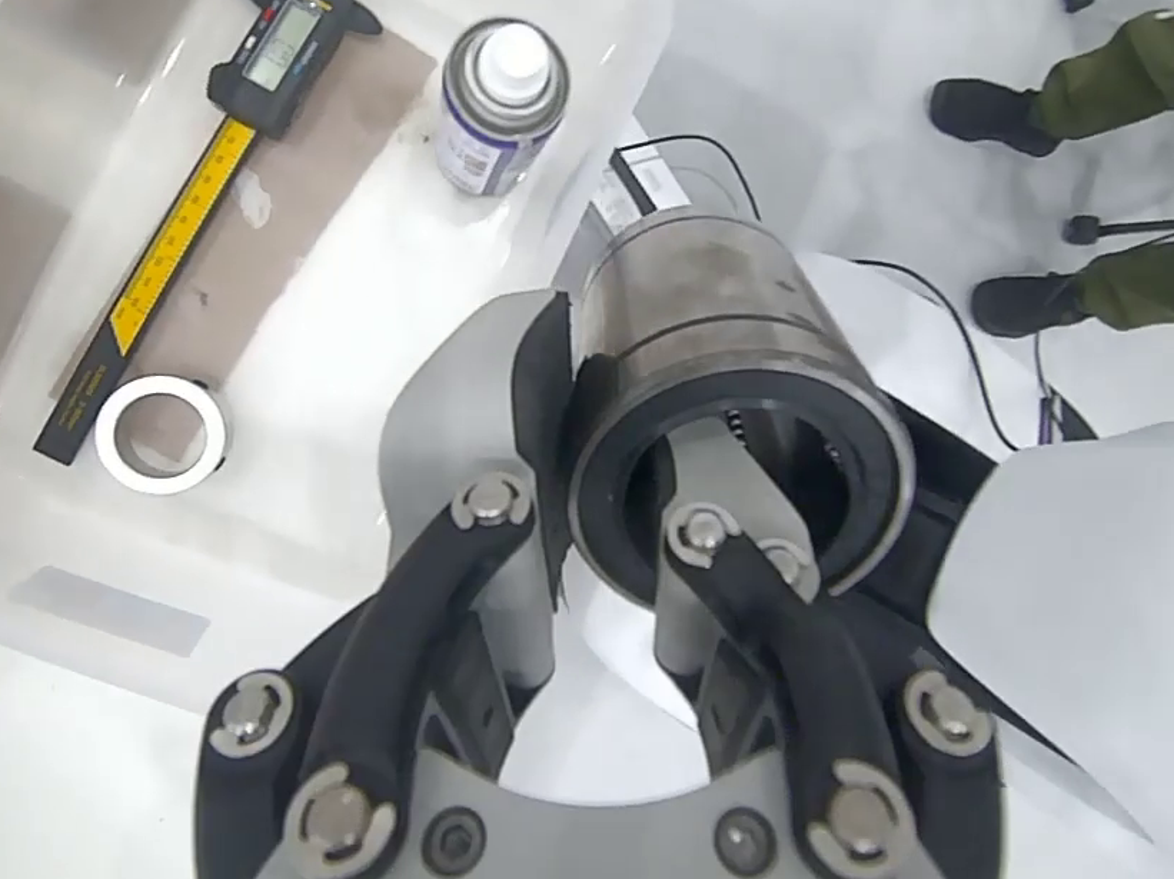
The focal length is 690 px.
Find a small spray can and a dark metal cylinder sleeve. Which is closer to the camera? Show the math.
Small spray can: at (499, 107), depth ≈ 22.9 cm
Dark metal cylinder sleeve: at (712, 310), depth ≈ 11.8 cm
Depths: 11.8 < 22.9
Closer to the camera: dark metal cylinder sleeve
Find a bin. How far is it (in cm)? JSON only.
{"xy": [644, 17], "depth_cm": 25.0}
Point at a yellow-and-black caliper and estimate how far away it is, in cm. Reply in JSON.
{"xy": [182, 227], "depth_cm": 28.5}
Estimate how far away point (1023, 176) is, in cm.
126.1
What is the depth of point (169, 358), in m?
0.291
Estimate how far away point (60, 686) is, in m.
0.282
